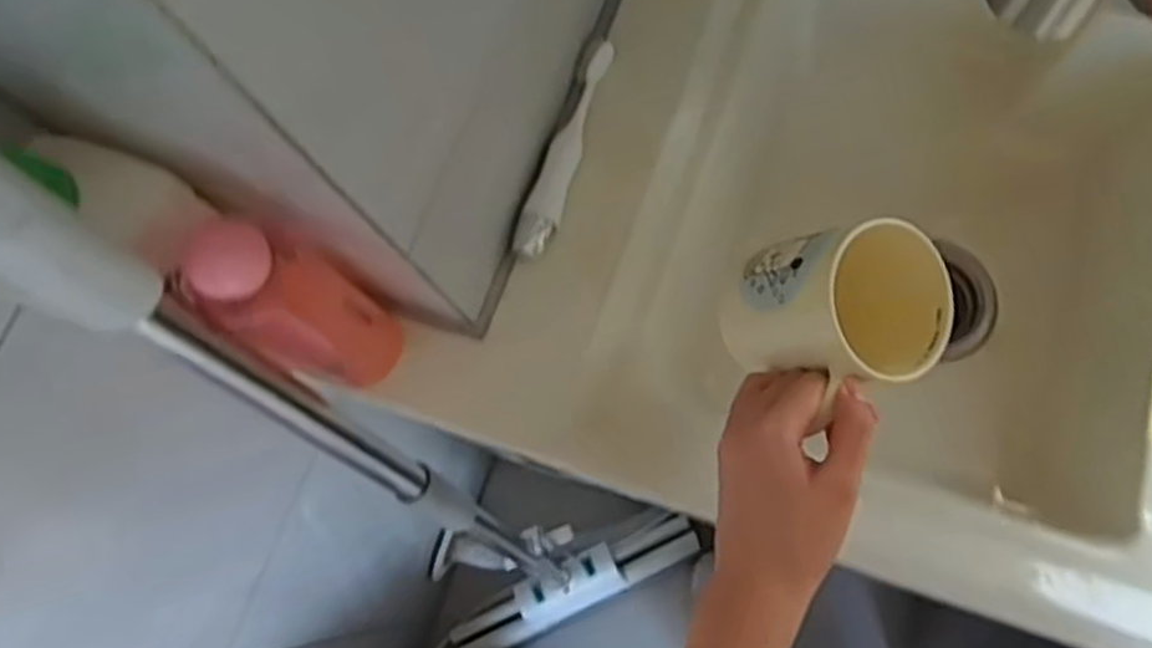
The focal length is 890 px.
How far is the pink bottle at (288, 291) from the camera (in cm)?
48.8
